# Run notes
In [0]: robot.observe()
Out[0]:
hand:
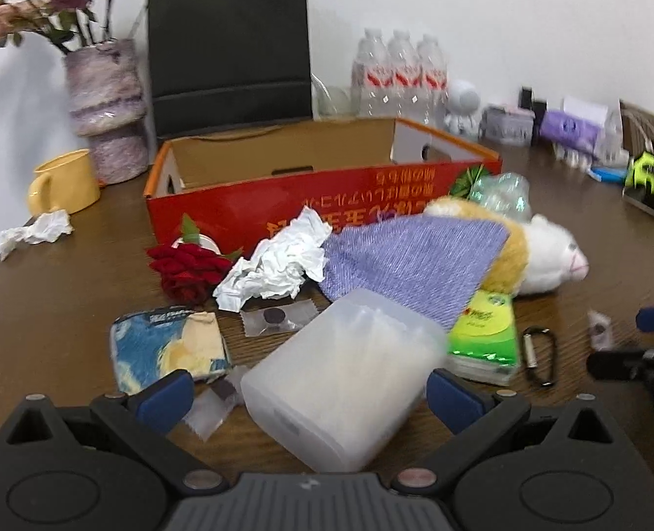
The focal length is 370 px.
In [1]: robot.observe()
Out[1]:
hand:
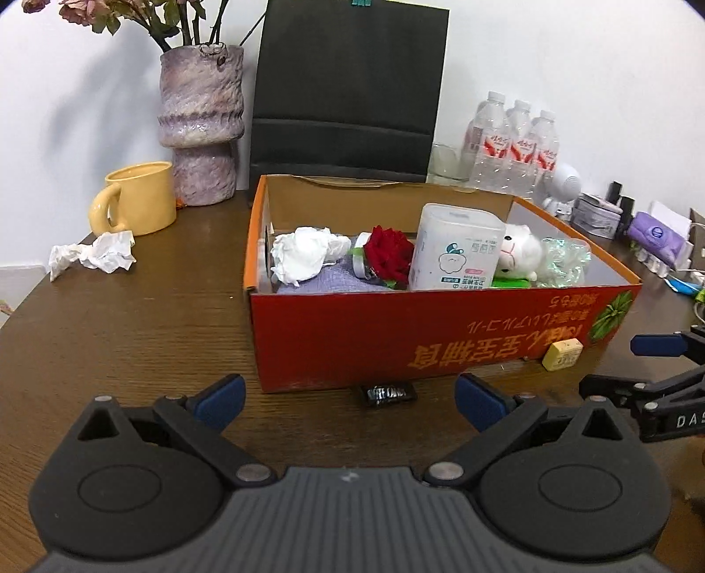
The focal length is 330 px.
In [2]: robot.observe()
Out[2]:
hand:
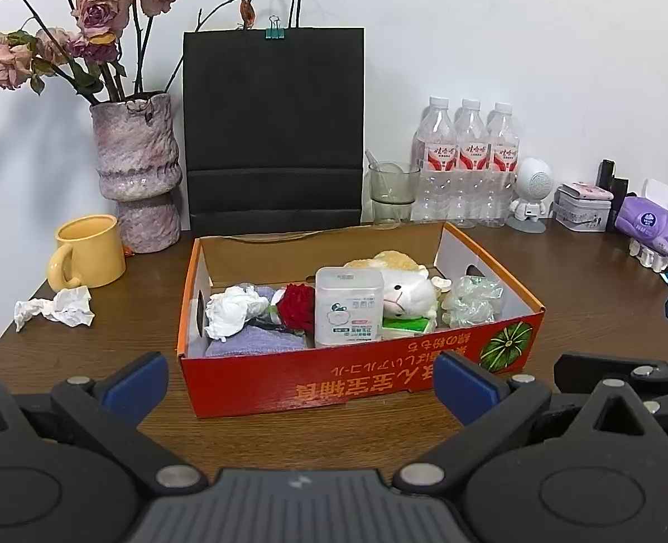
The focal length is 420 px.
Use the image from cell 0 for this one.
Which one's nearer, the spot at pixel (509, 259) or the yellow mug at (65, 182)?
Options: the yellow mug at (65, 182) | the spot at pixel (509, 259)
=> the spot at pixel (509, 259)
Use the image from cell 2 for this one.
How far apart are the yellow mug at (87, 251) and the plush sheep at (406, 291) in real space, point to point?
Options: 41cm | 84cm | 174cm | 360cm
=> 41cm
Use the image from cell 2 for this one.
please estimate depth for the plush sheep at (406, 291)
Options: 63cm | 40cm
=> 40cm
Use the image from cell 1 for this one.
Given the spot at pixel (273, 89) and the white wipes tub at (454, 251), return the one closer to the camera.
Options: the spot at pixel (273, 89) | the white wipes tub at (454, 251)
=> the white wipes tub at (454, 251)
